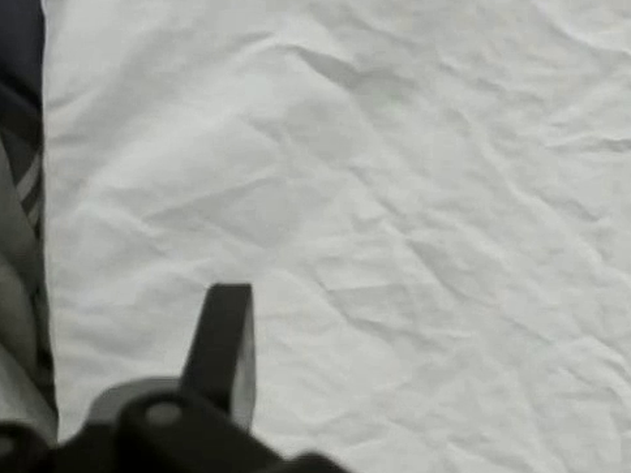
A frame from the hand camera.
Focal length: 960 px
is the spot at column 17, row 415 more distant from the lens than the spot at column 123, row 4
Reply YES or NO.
YES
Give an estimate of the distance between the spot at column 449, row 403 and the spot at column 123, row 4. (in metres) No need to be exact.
roughly 0.15 metres
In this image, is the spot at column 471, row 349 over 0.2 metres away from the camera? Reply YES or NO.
YES
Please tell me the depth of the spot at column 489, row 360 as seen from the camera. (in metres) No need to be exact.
roughly 0.30 metres
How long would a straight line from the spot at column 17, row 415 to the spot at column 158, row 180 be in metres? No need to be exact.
roughly 0.09 metres
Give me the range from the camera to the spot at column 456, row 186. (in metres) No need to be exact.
roughly 0.28 metres
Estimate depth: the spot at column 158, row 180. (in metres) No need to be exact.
roughly 0.27 metres
